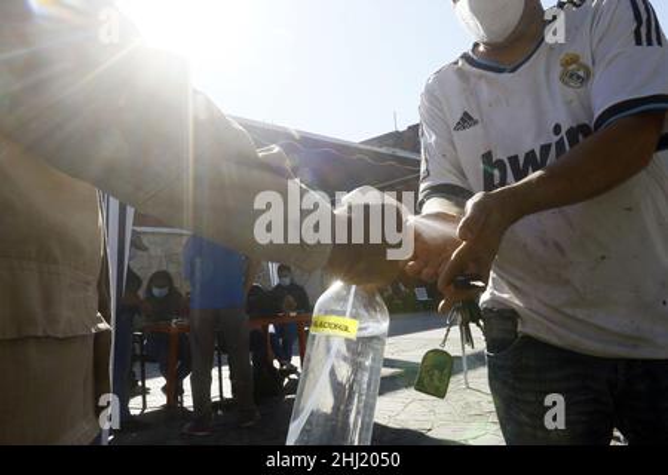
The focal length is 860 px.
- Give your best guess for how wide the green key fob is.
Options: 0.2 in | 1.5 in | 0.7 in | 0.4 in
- 1.5 in
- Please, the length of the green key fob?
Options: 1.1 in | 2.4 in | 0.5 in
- 2.4 in
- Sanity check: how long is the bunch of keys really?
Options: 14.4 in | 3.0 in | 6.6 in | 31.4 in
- 6.6 in
